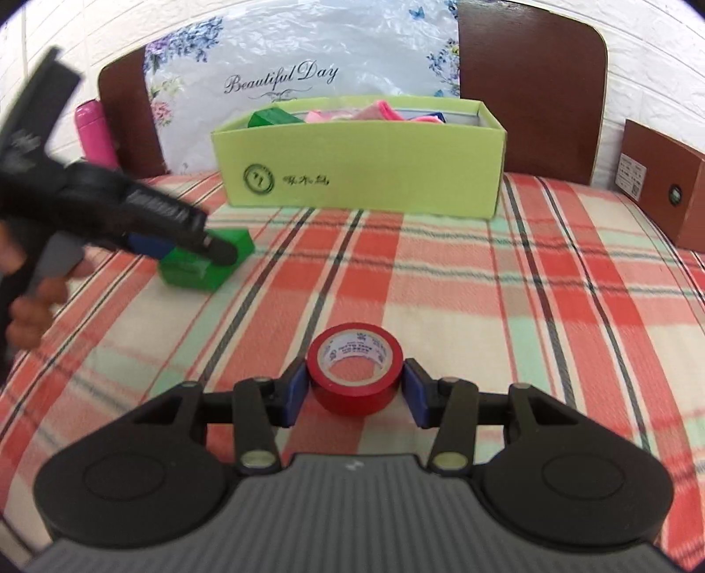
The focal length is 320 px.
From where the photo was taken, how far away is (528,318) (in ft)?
0.628

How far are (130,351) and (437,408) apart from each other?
0.658 ft

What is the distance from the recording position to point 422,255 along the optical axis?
9.78 inches

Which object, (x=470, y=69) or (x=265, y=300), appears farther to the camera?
(x=470, y=69)

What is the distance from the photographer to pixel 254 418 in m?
0.072

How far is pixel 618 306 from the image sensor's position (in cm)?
18.9

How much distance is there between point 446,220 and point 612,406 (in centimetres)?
20.9

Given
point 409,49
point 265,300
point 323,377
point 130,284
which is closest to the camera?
point 323,377

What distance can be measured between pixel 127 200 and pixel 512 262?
256mm

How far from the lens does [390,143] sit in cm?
25.4

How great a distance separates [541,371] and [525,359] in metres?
0.013

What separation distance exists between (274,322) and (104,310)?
164 mm

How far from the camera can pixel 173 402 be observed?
0.077 meters

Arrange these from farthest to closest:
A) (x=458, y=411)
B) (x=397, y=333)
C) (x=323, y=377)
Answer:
(x=397, y=333)
(x=323, y=377)
(x=458, y=411)

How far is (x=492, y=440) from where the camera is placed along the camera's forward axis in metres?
0.129

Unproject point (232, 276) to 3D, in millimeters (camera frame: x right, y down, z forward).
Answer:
(-92, -7, 240)

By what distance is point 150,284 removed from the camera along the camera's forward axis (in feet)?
0.795

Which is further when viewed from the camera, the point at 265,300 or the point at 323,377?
the point at 265,300

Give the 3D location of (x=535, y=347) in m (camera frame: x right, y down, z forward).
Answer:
(0.110, 0.038, 0.173)

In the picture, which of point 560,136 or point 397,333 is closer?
point 397,333

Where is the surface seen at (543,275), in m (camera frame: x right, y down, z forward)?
(0.146, -0.007, 0.222)

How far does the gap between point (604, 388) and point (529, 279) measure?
10.2 centimetres

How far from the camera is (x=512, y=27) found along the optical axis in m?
0.272
